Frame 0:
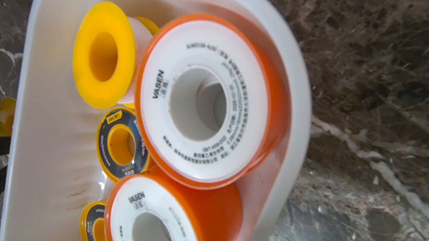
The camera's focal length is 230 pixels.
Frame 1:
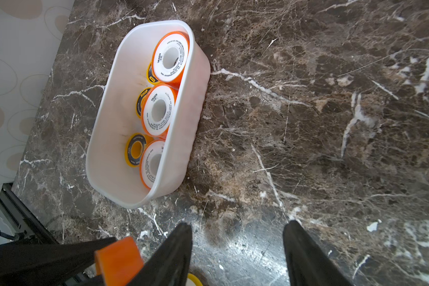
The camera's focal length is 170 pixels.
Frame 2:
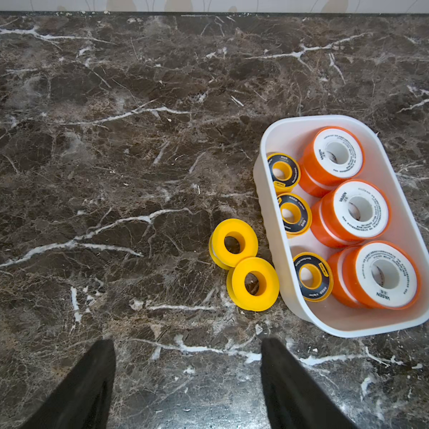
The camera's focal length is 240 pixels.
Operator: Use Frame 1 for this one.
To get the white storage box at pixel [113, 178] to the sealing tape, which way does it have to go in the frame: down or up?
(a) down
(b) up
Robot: (b) up
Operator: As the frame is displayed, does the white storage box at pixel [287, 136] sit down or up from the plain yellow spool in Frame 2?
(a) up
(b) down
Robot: (a) up
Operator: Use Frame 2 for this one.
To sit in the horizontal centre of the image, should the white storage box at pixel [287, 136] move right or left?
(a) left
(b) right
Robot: (a) left
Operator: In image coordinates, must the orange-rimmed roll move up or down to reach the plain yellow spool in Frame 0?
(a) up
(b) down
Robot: (a) up
